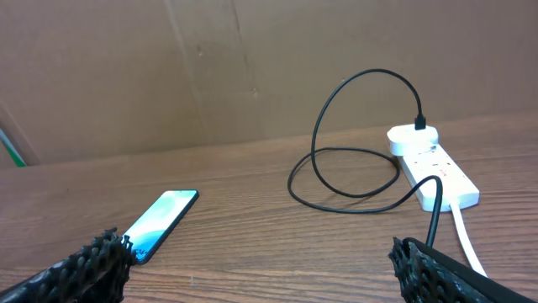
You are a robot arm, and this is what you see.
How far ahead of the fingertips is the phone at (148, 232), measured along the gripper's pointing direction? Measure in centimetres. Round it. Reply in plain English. Only counting the approach direction, the phone at (148, 232) is forward of the fingertip plane by 25 cm.
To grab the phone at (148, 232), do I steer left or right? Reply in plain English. In this image, the phone at (148, 232) sits on the gripper's left.
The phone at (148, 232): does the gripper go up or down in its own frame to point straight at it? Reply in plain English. To aim directly at the phone at (148, 232), the end effector must shift, in its own frame, down.
